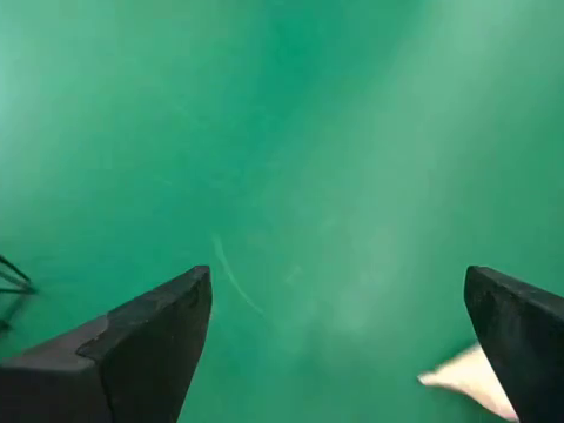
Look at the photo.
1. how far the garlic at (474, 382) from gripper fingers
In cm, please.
17.4cm
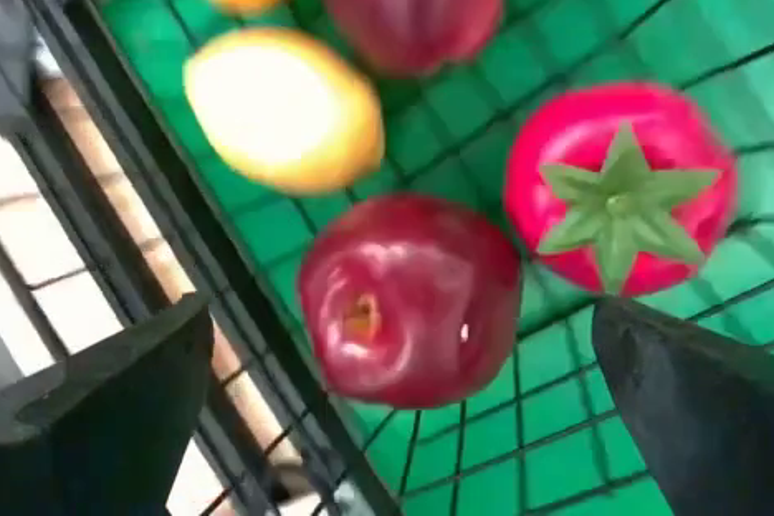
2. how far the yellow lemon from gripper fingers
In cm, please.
10.3cm
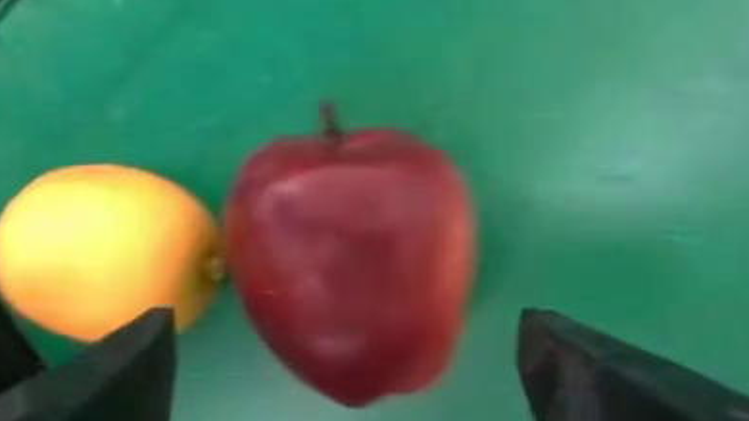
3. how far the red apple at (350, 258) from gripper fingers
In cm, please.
4.1cm
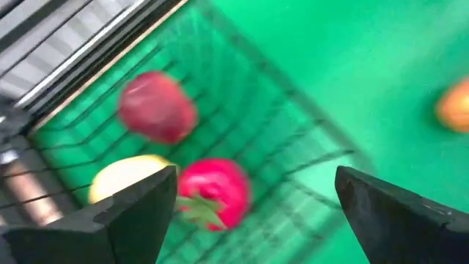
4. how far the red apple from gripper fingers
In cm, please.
15.0cm
